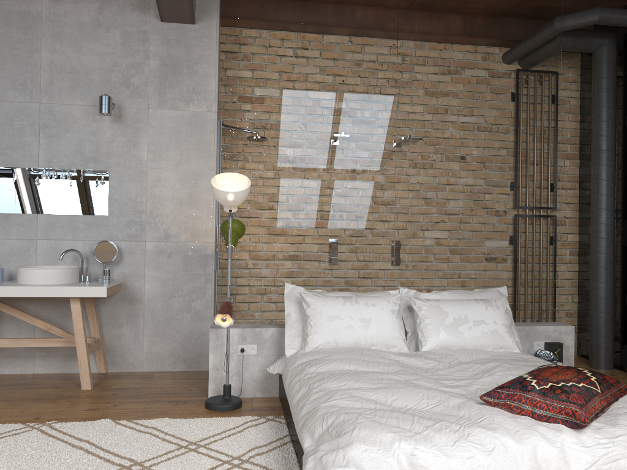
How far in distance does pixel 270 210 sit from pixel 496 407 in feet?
7.49

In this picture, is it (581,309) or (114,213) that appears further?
(581,309)

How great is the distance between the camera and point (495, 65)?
4.41 m

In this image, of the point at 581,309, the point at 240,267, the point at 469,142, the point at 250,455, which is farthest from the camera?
the point at 581,309

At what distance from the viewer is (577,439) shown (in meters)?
2.11

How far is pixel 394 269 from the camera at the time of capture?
4.27 meters

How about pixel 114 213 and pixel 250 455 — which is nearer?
pixel 250 455

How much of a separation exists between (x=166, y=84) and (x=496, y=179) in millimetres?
2870

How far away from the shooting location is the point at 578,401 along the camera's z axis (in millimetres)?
2224

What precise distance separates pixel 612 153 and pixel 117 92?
14.5 ft

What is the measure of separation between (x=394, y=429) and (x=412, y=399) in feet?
1.48

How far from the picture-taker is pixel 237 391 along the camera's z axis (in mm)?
3875

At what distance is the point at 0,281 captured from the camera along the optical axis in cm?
425

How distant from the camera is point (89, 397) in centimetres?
382

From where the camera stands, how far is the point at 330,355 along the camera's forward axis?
3.35 meters

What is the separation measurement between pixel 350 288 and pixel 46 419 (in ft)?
7.35

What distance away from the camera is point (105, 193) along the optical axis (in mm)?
4552

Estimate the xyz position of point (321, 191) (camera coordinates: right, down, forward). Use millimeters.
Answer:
(64, -338, 4189)

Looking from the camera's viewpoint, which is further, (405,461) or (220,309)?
(220,309)

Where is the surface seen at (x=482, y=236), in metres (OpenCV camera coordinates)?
(1.36, 0.01, 4.38)

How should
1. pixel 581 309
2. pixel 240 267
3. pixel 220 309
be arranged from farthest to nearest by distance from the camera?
1. pixel 581 309
2. pixel 240 267
3. pixel 220 309

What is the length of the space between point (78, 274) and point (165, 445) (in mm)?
1900

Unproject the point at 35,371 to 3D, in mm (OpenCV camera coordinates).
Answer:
(-2282, 1125, 4463)
